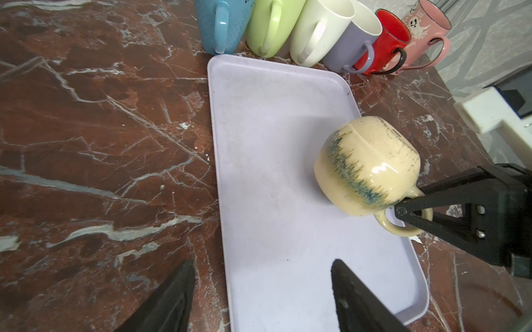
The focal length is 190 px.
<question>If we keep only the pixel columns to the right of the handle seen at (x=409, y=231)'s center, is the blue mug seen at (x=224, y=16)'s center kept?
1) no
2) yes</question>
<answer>1</answer>
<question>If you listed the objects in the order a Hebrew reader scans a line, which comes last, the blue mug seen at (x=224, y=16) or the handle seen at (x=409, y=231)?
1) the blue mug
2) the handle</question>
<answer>1</answer>
